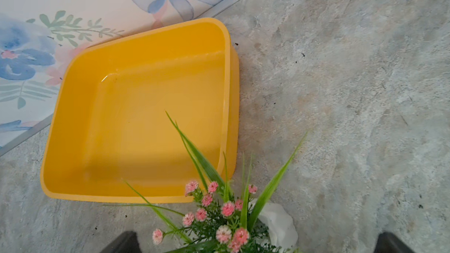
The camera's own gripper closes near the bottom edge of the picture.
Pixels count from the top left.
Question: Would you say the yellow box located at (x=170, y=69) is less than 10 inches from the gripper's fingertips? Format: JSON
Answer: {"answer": false}

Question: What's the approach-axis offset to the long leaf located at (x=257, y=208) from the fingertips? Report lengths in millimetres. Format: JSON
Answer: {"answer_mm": 102}

